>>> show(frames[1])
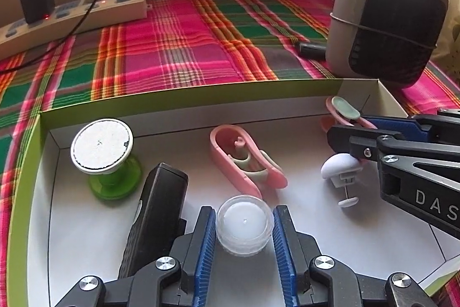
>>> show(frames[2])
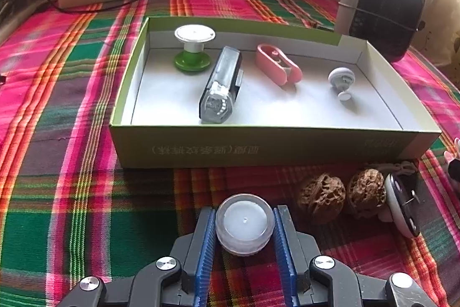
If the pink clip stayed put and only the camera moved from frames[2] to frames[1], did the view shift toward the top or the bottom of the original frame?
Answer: the top
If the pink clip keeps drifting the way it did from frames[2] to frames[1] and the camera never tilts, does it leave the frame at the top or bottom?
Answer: bottom
